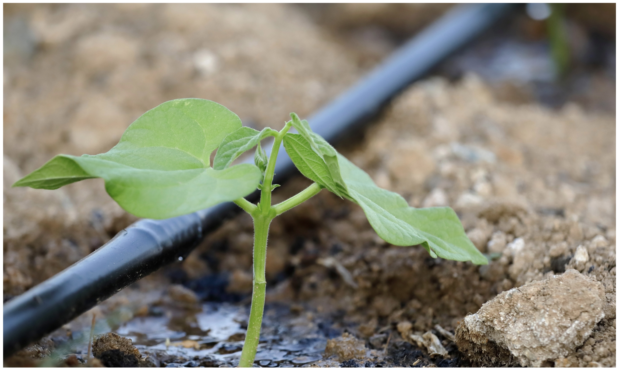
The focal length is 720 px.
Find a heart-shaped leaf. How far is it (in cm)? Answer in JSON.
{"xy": [161, 162], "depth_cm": 19.2}
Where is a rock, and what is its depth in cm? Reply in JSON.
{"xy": [533, 321], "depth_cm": 19.6}
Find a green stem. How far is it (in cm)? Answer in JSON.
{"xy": [260, 252], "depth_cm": 19.6}
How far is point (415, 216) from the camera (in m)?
0.216
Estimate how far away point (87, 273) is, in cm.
19.1
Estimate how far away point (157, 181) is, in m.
0.177
